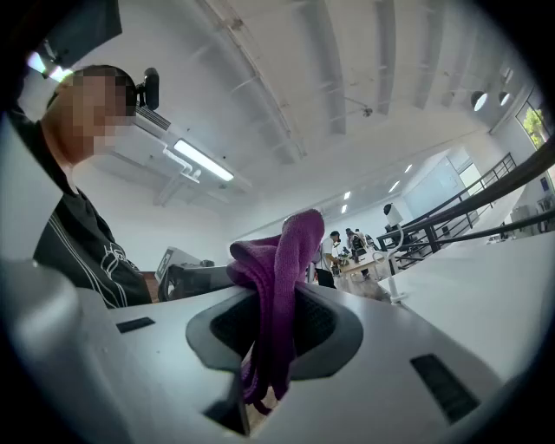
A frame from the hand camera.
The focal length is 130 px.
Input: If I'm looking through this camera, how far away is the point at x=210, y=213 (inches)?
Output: 144.7 inches.
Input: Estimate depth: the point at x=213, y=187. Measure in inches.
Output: 120.4 inches.
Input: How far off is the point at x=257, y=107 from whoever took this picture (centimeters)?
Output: 189.3 centimeters.
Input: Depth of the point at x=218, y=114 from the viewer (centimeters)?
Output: 181.0 centimeters.
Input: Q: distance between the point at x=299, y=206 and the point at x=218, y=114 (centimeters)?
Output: 255.6 centimeters.
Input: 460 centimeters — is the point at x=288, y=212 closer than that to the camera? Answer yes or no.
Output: Yes.
